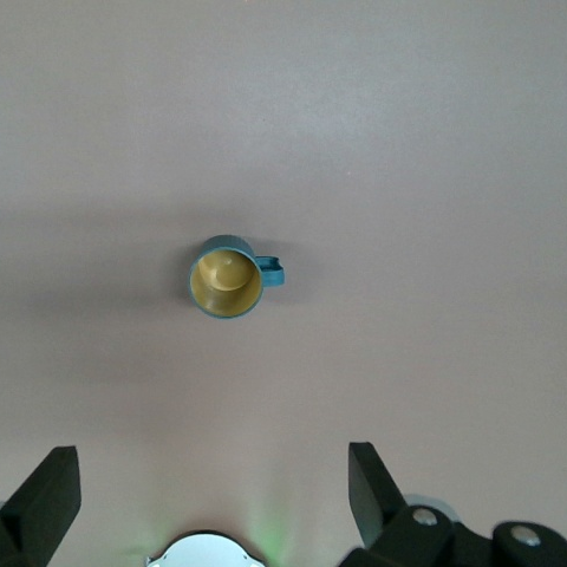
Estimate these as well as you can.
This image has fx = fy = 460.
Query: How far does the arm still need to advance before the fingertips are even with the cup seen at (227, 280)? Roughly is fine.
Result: approx. 42 centimetres
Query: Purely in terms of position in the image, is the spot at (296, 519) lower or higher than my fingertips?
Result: lower
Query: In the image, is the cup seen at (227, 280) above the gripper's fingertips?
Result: yes
